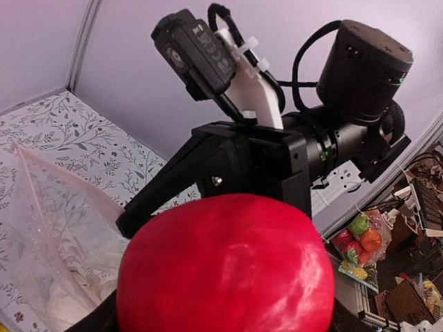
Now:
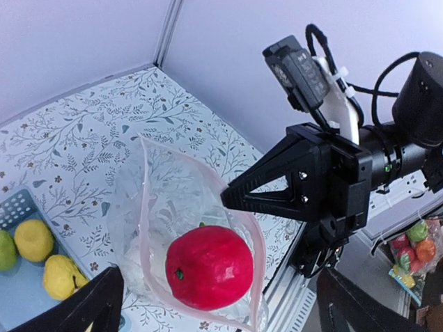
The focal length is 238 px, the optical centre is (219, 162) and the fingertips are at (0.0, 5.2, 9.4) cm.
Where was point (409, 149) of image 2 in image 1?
[343, 132]
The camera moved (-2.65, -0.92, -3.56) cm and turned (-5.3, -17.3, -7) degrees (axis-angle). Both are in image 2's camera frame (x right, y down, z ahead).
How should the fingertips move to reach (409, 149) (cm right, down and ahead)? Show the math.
Same point in image 1: (343, 132)
Lens distortion: too large to triangulate
Estimated depth ≈ 16.4 cm
Right of the camera ≈ 16.8 cm
Down from the camera ≈ -1.1 cm
From the fingertips = (right, down, depth) − fingertips = (16.8, -1.1, 16.4) − (0.0, 5.2, 9.4) = (16.8, -6.3, 7.0) cm
Would the fingertips close on that exact spot? no
